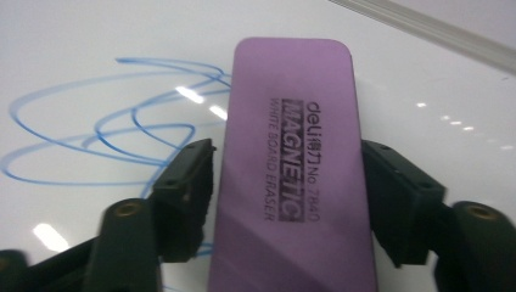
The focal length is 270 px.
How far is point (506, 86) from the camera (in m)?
0.138
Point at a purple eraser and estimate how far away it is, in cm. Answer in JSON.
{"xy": [295, 246], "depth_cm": 7.6}
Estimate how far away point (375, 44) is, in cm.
15.1
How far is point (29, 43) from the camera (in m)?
0.154
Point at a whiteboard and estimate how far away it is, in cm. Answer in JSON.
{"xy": [99, 57], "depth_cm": 14.9}
